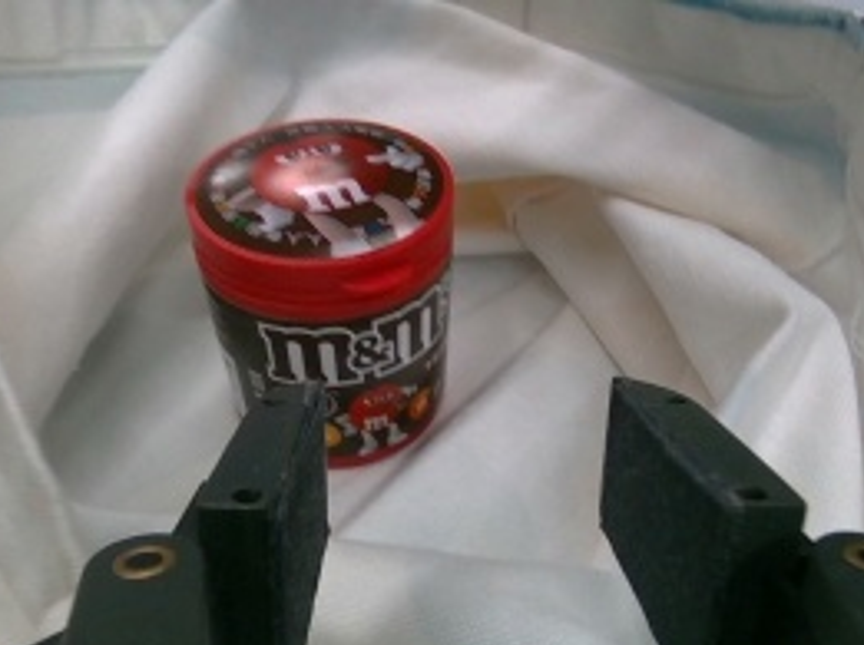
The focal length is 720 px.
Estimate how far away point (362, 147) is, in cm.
17.7
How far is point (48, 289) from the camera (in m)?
0.186
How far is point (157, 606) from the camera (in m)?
0.062
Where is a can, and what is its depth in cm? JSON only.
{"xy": [319, 206], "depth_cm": 16.0}
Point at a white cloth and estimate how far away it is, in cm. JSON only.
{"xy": [733, 239], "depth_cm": 19.5}
